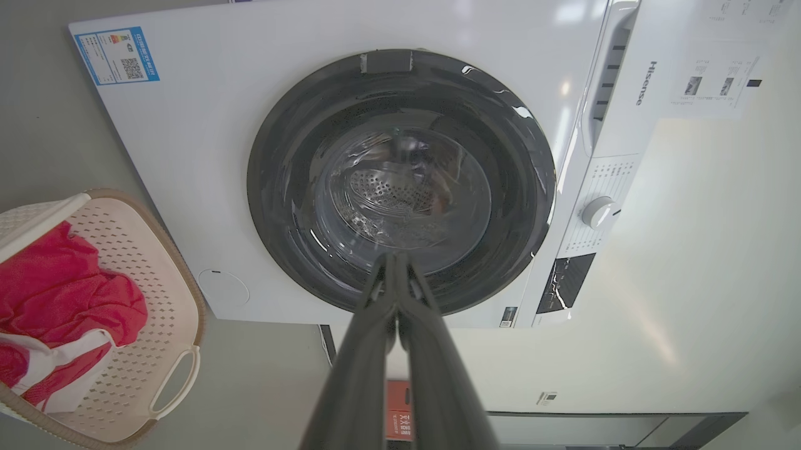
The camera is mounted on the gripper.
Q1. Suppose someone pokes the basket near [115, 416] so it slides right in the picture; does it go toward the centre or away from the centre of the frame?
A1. Toward the centre

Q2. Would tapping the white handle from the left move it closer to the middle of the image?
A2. Yes

